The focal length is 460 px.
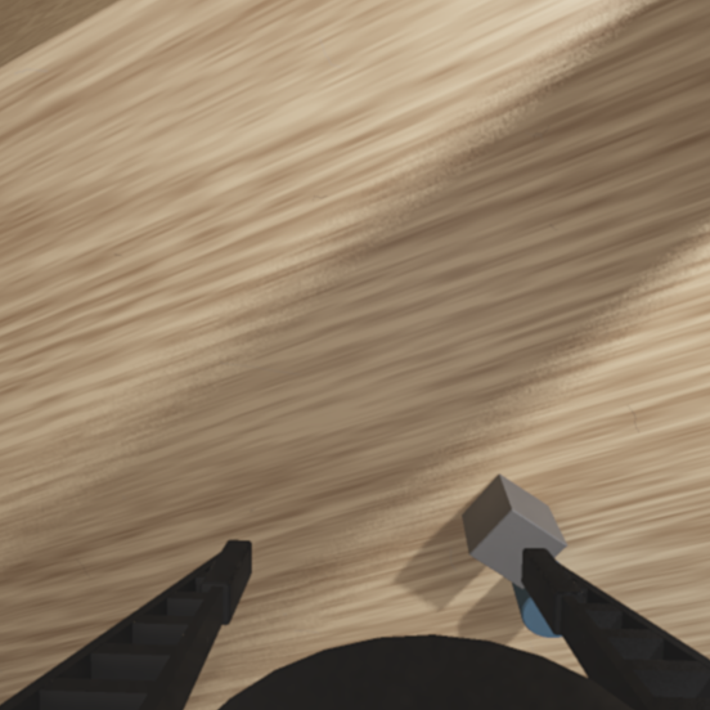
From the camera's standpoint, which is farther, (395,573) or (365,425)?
(395,573)

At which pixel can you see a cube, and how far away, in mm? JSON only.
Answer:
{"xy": [509, 527], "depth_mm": 242}

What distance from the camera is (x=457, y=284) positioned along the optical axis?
24.6 centimetres

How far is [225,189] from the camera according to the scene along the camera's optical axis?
0.24 m

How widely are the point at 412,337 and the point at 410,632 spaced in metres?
0.21

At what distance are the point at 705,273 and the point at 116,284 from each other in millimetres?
318

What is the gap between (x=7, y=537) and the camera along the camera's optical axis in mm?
331

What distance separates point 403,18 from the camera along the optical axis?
214 mm

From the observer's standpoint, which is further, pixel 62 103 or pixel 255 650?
pixel 255 650

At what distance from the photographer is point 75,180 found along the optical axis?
25.3cm

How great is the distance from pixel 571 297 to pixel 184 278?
0.21 metres

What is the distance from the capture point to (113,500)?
1.021ft

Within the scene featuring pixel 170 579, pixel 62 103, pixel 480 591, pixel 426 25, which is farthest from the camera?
pixel 170 579

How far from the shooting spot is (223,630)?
33.3cm

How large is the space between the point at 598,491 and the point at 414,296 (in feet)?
0.53

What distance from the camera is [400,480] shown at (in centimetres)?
28.3

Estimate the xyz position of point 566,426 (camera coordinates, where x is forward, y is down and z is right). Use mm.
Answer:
(261, 41, 121)

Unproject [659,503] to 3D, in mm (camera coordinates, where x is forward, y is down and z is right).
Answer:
(269, 87, 179)
